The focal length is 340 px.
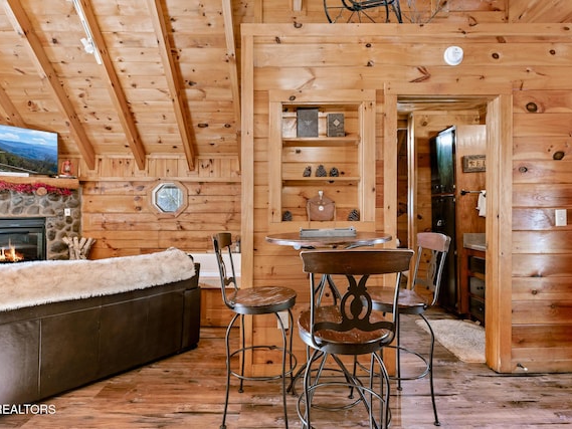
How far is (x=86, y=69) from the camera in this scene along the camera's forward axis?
3.92 meters

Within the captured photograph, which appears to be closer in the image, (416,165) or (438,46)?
(438,46)

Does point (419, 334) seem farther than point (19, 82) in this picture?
No

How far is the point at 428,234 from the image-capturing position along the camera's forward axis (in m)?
2.17

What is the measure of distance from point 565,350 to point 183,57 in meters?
4.38

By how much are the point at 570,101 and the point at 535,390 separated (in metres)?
2.07

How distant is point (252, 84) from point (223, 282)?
4.84ft

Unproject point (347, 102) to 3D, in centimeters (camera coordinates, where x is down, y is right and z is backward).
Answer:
(-83, 46, -254)

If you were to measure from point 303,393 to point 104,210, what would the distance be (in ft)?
14.2

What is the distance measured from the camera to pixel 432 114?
14.8 feet

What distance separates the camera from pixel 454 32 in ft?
8.25

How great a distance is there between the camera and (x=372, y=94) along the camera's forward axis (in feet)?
8.30

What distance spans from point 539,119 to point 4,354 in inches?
150

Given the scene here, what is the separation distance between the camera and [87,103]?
431 cm

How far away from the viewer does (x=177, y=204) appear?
520 centimetres

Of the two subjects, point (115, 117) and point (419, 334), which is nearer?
point (419, 334)

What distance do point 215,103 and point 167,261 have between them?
241cm

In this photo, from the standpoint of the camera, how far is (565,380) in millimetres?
2390

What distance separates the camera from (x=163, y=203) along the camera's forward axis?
17.1ft

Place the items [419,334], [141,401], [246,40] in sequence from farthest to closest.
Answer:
[419,334]
[246,40]
[141,401]

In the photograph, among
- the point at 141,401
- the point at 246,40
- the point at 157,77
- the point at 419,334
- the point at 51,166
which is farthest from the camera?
the point at 51,166

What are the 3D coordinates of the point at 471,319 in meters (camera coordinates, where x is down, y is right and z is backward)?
(1.14, 2.01, -3.68)

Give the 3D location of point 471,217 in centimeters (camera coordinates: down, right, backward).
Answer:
(3, 205, -376)
